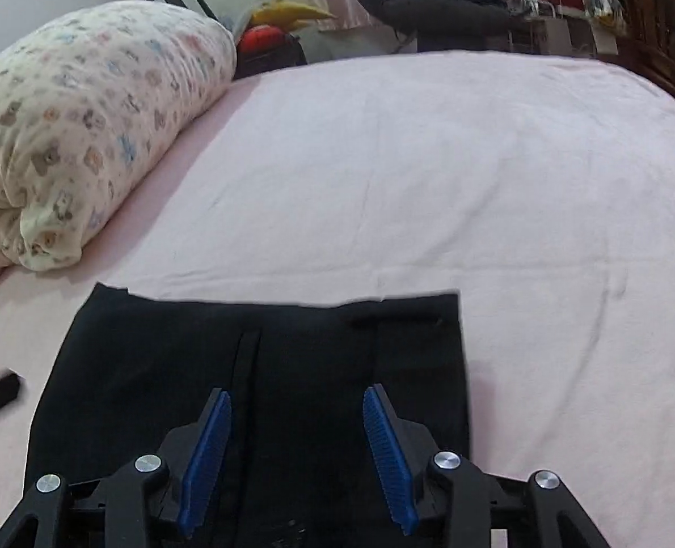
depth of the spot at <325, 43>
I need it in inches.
Maybe 65.3 inches.
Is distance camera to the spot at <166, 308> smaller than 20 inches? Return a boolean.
true
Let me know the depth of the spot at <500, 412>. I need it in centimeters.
It's about 18.8 centimeters away.
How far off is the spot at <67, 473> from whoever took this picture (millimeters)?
151 millimeters from the camera.
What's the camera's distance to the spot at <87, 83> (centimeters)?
It's roughly 33.3 centimeters from the lens.
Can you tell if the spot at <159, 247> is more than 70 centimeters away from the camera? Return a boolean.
false
